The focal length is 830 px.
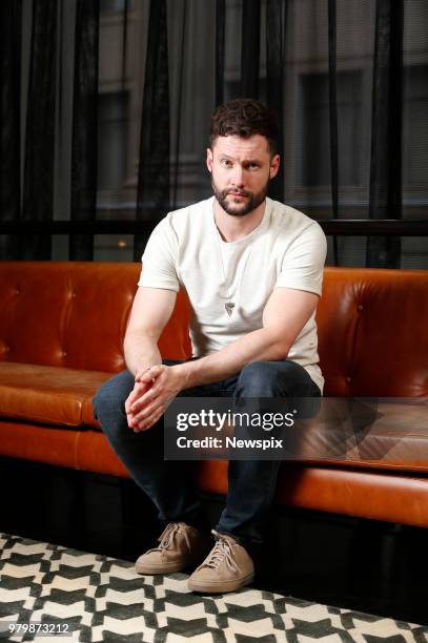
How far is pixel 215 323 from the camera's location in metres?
2.22

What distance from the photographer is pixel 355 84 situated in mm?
2855

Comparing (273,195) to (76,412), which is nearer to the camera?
(76,412)

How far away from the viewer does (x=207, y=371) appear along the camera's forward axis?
2.03 metres

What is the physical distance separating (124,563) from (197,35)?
78.9 inches

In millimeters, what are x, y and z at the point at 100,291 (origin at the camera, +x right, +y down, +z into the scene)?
(-406, -107, 2971)

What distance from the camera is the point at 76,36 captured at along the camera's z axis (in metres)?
3.37

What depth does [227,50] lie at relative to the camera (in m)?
3.09

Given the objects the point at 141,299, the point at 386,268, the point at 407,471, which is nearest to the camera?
the point at 407,471

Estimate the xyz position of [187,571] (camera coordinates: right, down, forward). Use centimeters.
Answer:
(-7, 63, 209)

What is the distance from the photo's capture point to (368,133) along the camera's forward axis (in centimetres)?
285

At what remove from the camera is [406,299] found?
248cm

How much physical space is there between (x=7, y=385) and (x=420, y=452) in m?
1.26

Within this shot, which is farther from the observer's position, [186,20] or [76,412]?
[186,20]

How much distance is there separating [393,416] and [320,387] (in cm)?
21

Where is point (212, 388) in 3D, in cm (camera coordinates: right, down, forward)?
(0, 17, 215)

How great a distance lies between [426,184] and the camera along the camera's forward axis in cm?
277

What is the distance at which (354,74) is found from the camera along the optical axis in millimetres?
2857

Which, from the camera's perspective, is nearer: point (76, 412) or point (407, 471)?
point (407, 471)

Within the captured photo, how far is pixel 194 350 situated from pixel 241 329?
0.18 m

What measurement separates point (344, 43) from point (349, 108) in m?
0.22

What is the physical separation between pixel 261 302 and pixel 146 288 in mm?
320

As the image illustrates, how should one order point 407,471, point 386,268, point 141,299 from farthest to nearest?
point 386,268 → point 141,299 → point 407,471
